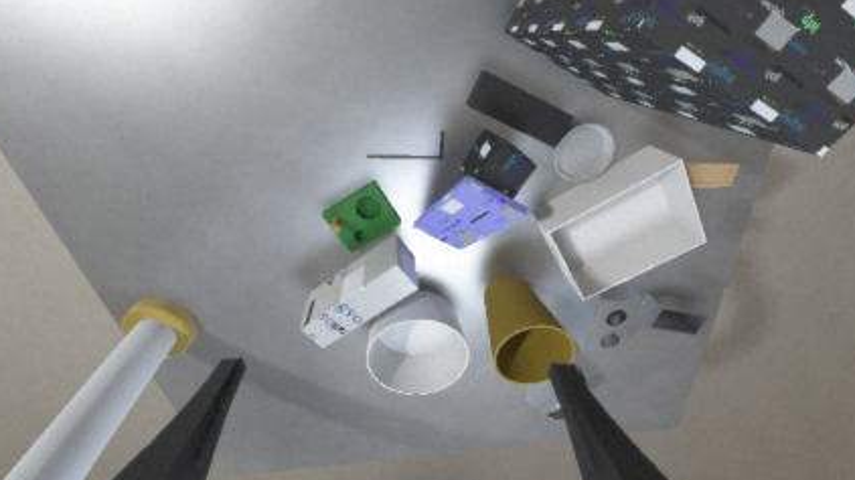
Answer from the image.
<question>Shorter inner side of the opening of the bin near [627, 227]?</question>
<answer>4 inches</answer>
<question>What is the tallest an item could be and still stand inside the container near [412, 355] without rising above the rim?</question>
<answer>3 inches</answer>
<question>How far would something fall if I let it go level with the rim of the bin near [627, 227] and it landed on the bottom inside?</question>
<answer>2 inches</answer>
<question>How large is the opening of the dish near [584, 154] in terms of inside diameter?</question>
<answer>2 inches</answer>
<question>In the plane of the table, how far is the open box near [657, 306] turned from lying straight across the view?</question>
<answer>14 deg</answer>
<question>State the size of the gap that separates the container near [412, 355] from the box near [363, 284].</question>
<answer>1 inch</answer>
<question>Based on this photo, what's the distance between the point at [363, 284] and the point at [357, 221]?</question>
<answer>3 inches</answer>
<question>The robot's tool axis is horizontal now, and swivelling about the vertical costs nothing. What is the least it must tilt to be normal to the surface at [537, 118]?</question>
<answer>90 deg</answer>
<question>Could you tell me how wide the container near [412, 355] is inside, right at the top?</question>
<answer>5 inches</answer>
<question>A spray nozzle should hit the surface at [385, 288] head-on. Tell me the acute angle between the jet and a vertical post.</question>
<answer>1 deg</answer>
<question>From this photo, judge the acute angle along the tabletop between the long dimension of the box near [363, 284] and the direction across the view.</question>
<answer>35 deg</answer>
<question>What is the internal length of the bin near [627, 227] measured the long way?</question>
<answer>5 inches</answer>
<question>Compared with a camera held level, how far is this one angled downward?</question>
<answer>62 deg</answer>
